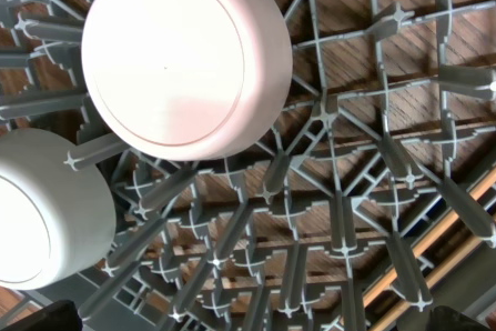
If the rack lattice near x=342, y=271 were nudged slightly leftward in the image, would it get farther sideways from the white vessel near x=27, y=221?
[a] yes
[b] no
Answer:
[b]
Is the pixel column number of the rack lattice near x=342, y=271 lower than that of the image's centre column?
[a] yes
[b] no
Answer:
[b]
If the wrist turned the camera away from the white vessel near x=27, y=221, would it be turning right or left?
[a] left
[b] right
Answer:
[b]
